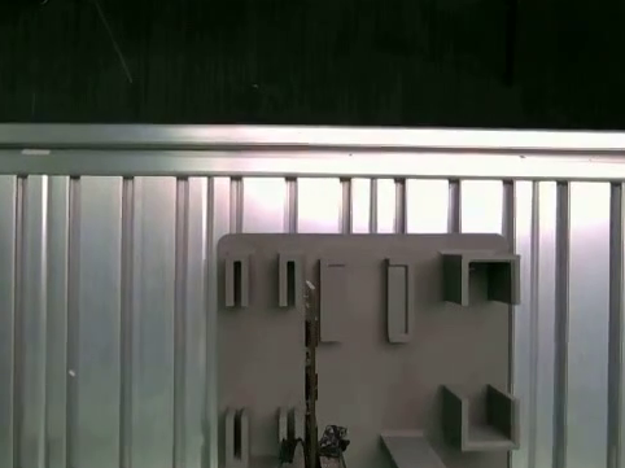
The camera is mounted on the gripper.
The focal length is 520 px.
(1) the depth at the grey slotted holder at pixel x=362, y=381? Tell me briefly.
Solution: Its depth is about 36.7cm.
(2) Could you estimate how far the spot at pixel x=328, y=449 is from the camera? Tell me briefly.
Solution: Around 15.2cm.
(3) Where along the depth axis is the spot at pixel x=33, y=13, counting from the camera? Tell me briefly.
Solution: 113.2cm.
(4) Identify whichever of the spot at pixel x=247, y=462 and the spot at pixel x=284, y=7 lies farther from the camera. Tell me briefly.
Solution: The spot at pixel x=284, y=7 sits farther back.
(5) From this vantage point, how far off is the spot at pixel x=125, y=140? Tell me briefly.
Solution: I'd estimate 36.5cm.
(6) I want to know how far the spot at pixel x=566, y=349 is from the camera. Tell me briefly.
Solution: I'd estimate 38.3cm.
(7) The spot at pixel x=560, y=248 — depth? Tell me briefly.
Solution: The camera is 38.8cm from the spot at pixel x=560, y=248.
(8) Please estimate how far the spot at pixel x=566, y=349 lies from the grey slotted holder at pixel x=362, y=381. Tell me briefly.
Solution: The distance is about 15.1cm.
